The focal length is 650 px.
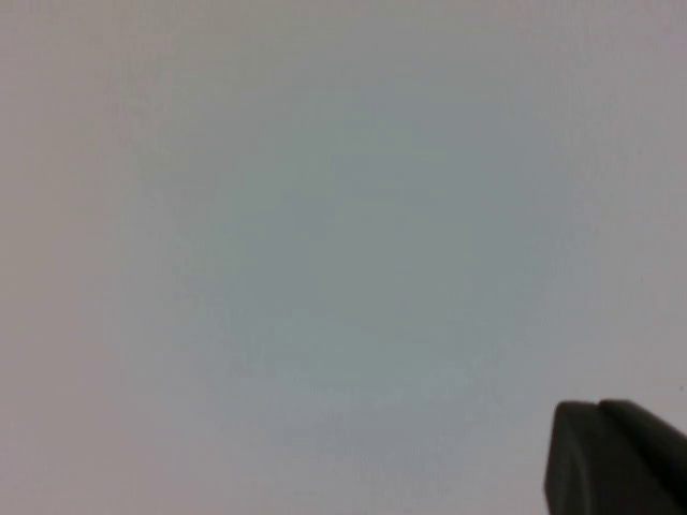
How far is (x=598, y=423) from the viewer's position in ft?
0.334

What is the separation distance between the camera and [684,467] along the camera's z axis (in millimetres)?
88
